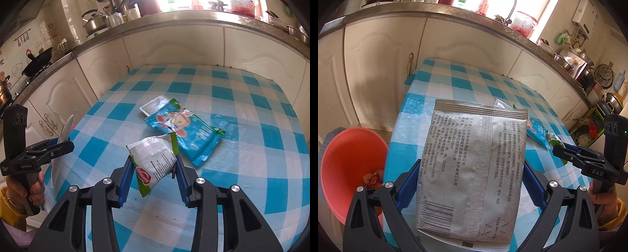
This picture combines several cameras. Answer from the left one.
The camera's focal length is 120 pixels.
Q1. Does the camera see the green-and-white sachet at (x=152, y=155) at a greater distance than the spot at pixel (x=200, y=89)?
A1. No.

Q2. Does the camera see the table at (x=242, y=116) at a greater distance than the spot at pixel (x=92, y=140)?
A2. No.

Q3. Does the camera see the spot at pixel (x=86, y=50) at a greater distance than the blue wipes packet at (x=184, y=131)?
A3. Yes.

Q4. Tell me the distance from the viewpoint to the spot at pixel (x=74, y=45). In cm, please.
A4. About 69.0 cm from the camera.

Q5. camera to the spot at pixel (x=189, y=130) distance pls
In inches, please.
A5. The camera is 7.1 in from the spot at pixel (x=189, y=130).

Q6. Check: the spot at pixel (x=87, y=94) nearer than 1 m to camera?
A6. Yes.

